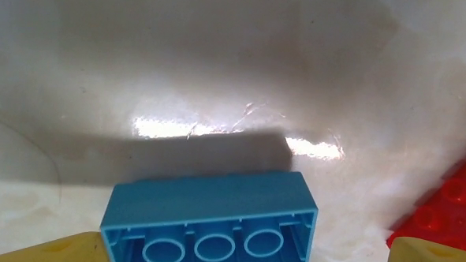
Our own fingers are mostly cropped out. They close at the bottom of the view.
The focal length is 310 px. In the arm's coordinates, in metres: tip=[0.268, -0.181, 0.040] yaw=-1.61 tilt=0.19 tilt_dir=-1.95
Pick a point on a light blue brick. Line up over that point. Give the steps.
Light blue brick: pixel (209, 229)
Going straight down, the gripper lands at: (246, 234)
Error right in the image ≈ -0.011 m
Error up in the image ≈ 0.004 m
Image right, in the arm's axes = (cos(yaw), sin(yaw)) = (cos(-1.61), sin(-1.61)) = (-0.039, -0.999)
Image up, in the arm's axes = (-sin(yaw), cos(yaw)) = (0.999, -0.039)
Move = error right · image right + error up · image up = -0.011 · (-0.039, -0.999) + 0.004 · (0.999, -0.039) = (0.004, 0.011) m
Goal = tip + move = (0.268, -0.181) + (0.004, 0.011) = (0.272, -0.170) m
Distance to move = √(0.004² + 0.011²) = 0.012 m
Lined up before the move (within 0.02 m)? 0.012 < 0.02, so yes
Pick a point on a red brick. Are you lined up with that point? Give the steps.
Red brick: pixel (465, 205)
Going straight down, the gripper lands at: (246, 234)
Error right in the image ≈ 0.087 m
Error up in the image ≈ -0.006 m (measured in the arm's xy plane; from this camera angle, the point appears above the landing spot)
Image right, in the arm's axes = (cos(yaw), sin(yaw)) = (cos(-1.61), sin(-1.61)) = (-0.039, -0.999)
Image up, in the arm's axes = (-sin(yaw), cos(yaw)) = (0.999, -0.039)
Move = error right · image right + error up · image up = 0.087 · (-0.039, -0.999) + (-0.006) · (0.999, -0.039) = (-0.009, -0.087) m
Goal = tip + move = (0.268, -0.181) + (-0.009, -0.087) = (0.259, -0.268) m
Distance to move = √((-0.009)² + (-0.087)²) = 0.087 m
Lined up (within 0.02 m)? 0.087 ≥ 0.02, so no
